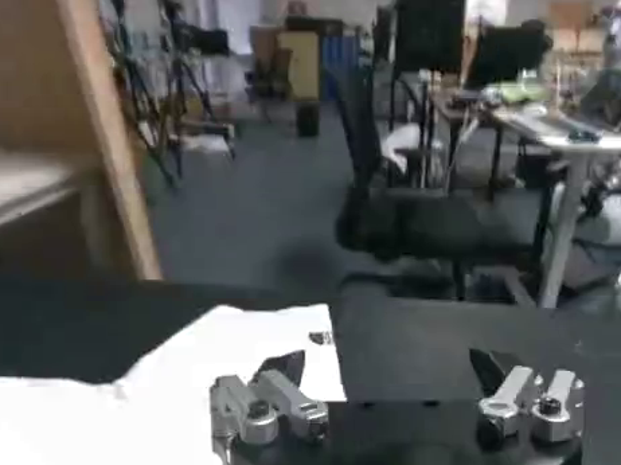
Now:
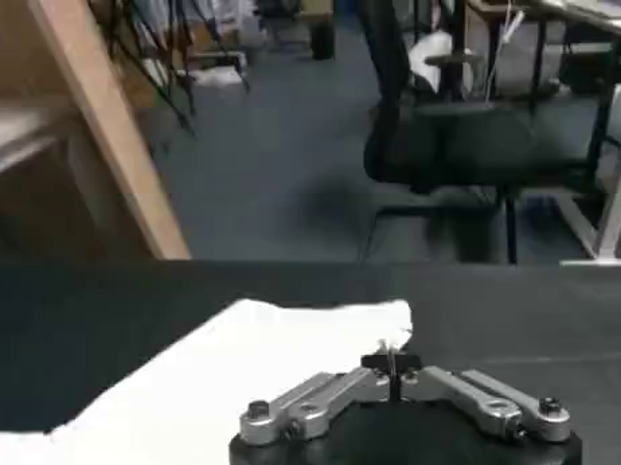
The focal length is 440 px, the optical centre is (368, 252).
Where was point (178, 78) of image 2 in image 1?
[169, 141]
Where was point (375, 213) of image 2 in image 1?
[344, 277]
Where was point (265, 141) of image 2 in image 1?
[246, 206]
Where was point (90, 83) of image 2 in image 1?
[117, 147]
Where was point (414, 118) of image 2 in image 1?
[381, 198]
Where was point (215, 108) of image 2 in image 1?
[202, 171]
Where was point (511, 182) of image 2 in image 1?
[464, 258]
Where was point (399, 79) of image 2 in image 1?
[370, 164]
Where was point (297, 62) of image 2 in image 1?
[282, 137]
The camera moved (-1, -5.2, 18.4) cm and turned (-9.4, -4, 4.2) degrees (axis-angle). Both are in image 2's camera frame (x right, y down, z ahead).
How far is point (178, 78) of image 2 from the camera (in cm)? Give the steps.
Match in image 1: (169, 141)
Lens distortion: small
Corrected for the turn = (169, 141) rotated by (9.4, 4, -4.2) degrees = (185, 79)
Shift in x = 185 - 178 = 7 px, too small to triangulate
Estimated depth ≈ 391.3 cm
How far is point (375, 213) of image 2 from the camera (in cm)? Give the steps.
Match in image 1: (344, 277)
Lens distortion: small
Corrected for the turn = (344, 277) rotated by (9.4, 4, -4.2) degrees = (374, 205)
Shift in y = 205 - 213 = -8 px, too small to triangulate
Estimated depth ≈ 208.8 cm
